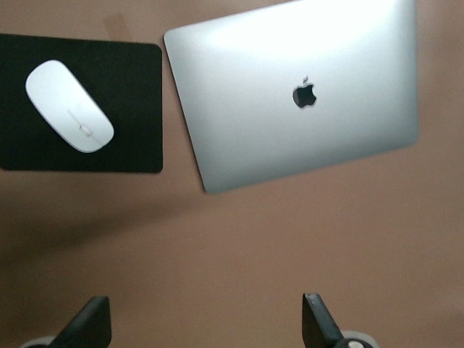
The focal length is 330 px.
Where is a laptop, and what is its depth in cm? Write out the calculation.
Pixel: (297, 87)
Edge pixels: (183, 113), (415, 59)
Size in pixels = sqrt((415 - 183)^2 + (113 - 59)^2) = 238 px
Actual size ≈ 30.2 cm
Distance = focal length * actual size / size in pixels = 330 * 30.2 / 238 = 41.9 cm
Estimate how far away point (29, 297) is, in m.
0.476
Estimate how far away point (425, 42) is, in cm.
41.1
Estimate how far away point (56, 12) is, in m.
0.359
